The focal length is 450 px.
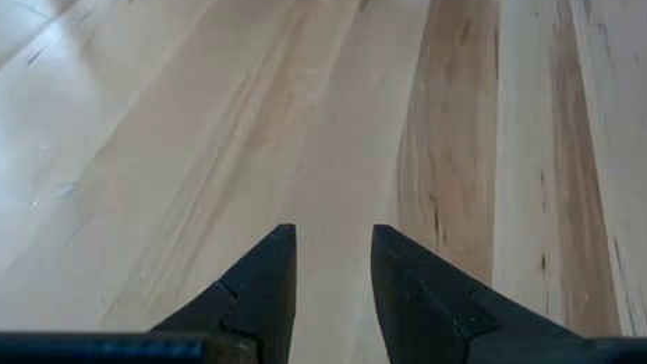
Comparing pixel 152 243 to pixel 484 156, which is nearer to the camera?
pixel 152 243

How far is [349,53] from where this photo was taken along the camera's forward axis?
0.844ft

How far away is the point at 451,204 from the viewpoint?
196mm

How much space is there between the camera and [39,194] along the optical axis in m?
0.189

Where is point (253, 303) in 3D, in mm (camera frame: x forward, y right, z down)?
(67, -11, 18)

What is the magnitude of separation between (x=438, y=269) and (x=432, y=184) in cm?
12.4

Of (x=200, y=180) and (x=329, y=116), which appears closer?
(x=200, y=180)

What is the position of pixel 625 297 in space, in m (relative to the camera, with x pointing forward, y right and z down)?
(0.173, 0.111, 0.043)

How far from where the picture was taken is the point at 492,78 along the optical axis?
248 millimetres

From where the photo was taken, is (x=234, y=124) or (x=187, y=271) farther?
(x=234, y=124)

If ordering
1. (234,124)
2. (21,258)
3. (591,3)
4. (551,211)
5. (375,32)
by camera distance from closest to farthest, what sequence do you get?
(21,258) < (551,211) < (234,124) < (375,32) < (591,3)

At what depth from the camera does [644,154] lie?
0.217 m

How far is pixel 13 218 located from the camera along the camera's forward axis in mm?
182

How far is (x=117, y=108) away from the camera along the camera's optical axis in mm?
224

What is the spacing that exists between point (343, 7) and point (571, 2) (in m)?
0.149

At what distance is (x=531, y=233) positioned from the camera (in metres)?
0.189

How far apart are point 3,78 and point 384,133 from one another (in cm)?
20.7

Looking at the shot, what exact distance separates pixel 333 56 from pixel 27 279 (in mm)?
185

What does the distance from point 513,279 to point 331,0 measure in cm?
20.5

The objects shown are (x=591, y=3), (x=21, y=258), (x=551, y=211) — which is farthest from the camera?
(x=591, y=3)

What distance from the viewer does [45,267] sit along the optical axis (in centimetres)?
17.0

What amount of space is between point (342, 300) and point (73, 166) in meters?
0.135

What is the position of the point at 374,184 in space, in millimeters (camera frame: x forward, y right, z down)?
(201, 22, 1)
